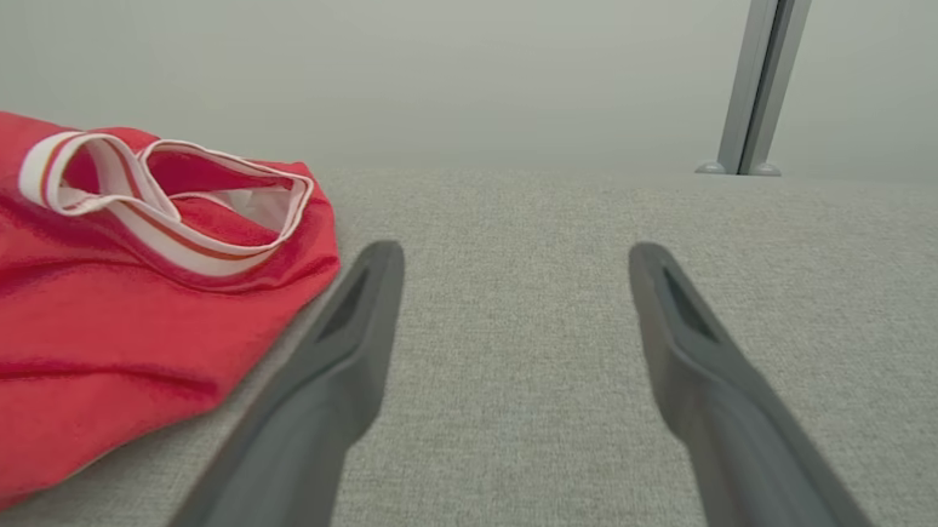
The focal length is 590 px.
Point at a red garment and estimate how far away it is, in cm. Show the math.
Position in the image: (38, 280)
Endpoints: (50, 124), (50, 485)
Apparent size = 485 - 124 = 361 px
Real size ~ 12.9 cm
Distance from the camera = focal length * real size / apparent size = 590 * 12.9 / 361 = 21.1 cm
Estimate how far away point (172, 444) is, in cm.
22.7
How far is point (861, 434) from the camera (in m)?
0.233
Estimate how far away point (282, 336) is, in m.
0.270
